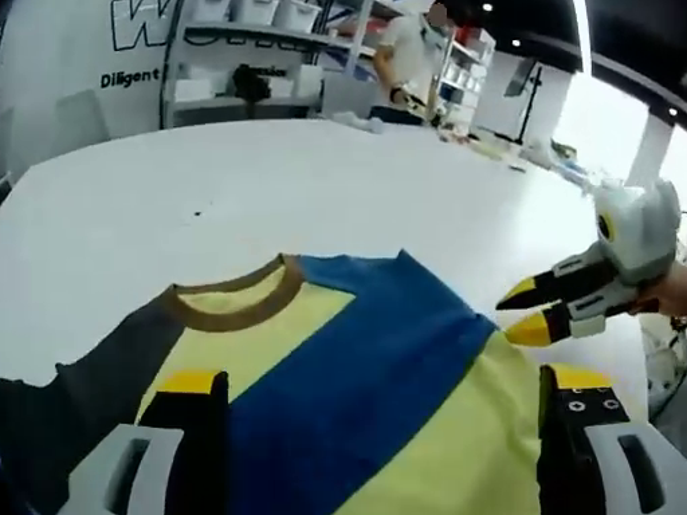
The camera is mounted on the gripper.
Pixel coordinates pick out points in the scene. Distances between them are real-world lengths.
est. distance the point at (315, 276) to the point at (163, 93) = 2416 mm.
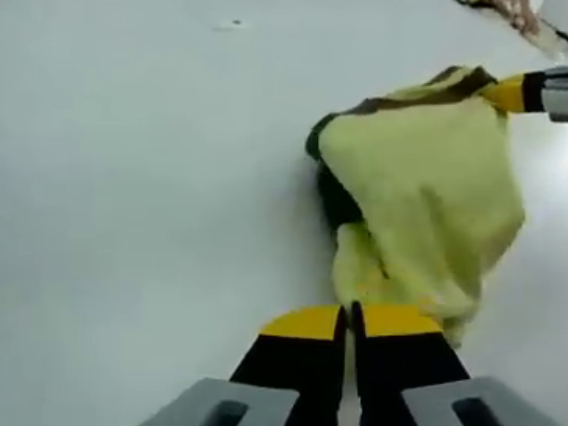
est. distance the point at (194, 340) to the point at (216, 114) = 189 mm.
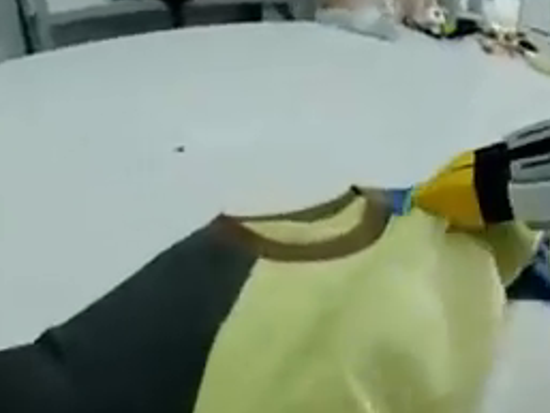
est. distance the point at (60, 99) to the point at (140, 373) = 461 mm.
